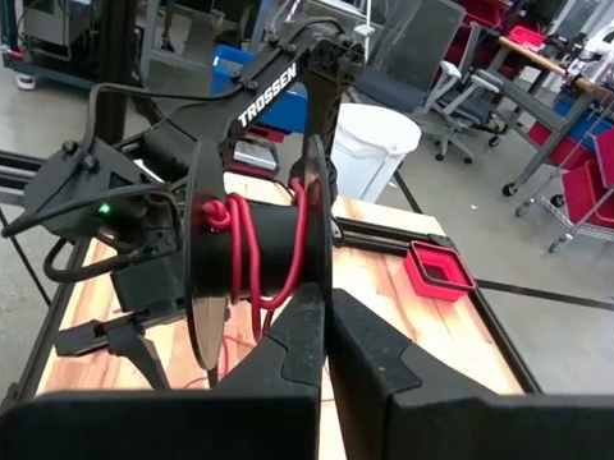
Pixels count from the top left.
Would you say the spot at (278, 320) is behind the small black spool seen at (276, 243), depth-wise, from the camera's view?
No
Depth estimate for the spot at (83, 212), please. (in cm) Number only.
28.8
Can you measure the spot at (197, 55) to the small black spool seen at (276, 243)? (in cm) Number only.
289.6
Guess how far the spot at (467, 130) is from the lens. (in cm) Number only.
453.1
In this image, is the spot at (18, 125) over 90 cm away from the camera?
Yes
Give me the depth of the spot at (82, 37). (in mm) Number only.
2452
